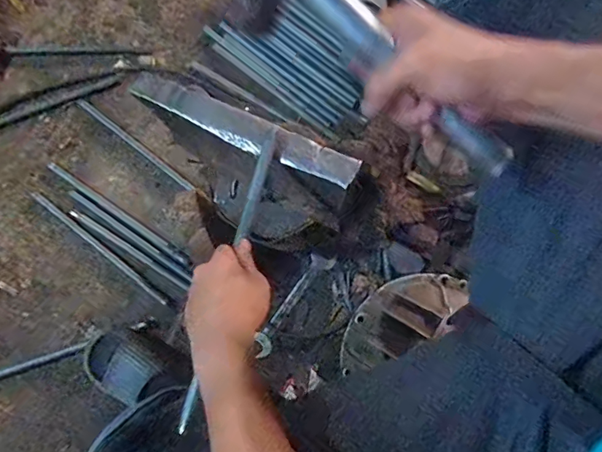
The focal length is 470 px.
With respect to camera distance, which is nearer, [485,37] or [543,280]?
[485,37]

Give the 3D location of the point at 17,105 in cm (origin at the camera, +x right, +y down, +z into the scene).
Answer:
(-56.8, -24.1, 93.3)

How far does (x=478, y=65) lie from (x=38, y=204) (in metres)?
0.850

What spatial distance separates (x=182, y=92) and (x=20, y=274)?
53.8 centimetres

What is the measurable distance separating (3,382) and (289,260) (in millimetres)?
548

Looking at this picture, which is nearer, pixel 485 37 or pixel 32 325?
pixel 485 37

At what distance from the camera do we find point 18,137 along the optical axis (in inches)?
35.87

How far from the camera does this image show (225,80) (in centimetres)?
95.3

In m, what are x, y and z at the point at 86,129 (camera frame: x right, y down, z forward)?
(-0.428, -0.191, 0.926)

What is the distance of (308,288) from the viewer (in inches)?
34.52

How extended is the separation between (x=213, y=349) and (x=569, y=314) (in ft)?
1.071

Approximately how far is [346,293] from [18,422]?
61.5 centimetres

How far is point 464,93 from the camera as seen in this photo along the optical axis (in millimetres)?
312

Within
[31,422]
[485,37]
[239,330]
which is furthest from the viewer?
[31,422]

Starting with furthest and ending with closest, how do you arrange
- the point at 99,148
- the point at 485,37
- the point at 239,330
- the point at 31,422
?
1. the point at 99,148
2. the point at 31,422
3. the point at 239,330
4. the point at 485,37

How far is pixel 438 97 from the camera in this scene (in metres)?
0.321

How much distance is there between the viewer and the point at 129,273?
0.861 metres

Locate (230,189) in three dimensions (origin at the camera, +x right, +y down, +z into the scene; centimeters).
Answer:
(-10.9, -5.6, 71.8)

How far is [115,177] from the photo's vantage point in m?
0.911

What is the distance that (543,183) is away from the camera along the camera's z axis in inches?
16.26

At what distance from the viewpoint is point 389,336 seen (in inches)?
29.49

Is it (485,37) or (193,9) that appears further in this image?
(193,9)

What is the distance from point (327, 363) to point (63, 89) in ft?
2.490
